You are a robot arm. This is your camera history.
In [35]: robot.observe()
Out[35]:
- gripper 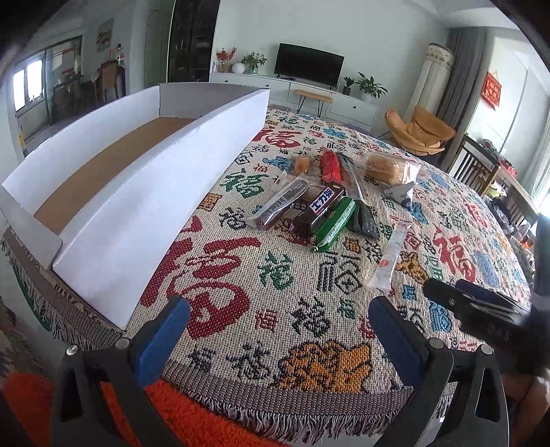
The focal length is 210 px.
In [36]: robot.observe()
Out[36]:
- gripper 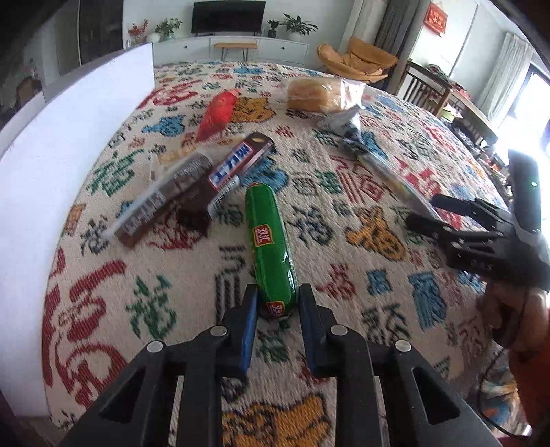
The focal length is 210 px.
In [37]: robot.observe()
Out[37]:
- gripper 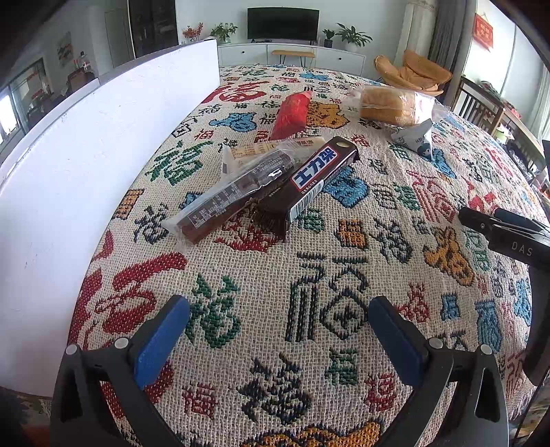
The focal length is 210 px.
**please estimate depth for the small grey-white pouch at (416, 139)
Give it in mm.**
~198 mm

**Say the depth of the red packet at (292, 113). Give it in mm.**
~186 mm

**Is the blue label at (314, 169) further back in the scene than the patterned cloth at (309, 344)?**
Yes

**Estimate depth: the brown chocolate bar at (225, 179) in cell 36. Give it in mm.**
~146 mm

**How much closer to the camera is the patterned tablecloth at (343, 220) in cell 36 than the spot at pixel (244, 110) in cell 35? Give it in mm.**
119 mm

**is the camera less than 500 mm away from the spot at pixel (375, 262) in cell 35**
Yes

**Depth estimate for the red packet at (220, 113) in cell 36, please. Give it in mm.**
~188 mm

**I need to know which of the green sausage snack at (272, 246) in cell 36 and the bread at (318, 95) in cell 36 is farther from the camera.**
The bread

